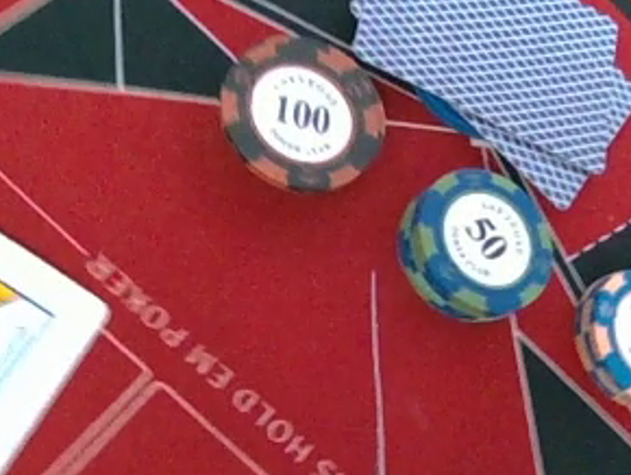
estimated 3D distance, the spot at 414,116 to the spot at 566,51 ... 6cm
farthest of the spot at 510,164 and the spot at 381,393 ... the spot at 510,164
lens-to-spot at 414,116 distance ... 24cm
